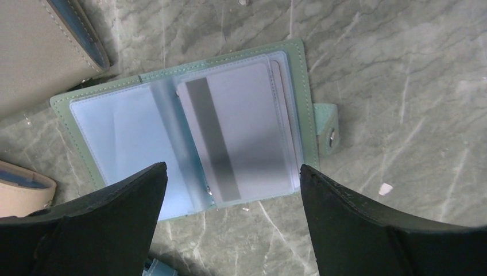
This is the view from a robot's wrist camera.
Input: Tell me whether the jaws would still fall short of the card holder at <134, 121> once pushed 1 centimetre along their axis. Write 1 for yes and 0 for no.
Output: 1
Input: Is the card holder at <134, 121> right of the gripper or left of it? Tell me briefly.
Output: Left, I think.
